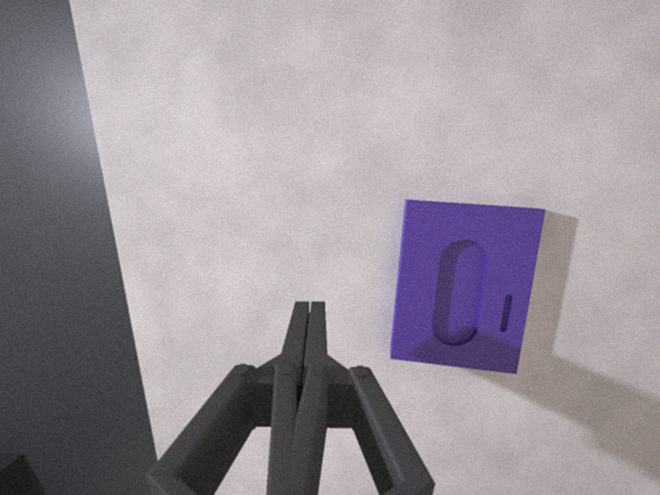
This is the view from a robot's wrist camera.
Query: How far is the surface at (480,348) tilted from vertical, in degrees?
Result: 90
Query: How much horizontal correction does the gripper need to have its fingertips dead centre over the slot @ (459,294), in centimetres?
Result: 7.3
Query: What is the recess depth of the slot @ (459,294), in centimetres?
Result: 0.4
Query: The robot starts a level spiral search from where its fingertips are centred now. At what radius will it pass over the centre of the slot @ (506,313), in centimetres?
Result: 9.7
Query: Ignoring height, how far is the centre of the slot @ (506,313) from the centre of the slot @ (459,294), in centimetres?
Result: 2.6
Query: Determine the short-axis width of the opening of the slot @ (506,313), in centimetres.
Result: 0.4
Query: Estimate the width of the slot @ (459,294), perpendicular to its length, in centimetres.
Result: 2.4
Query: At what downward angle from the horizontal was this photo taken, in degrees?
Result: 77
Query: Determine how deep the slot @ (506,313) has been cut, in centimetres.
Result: 0.4
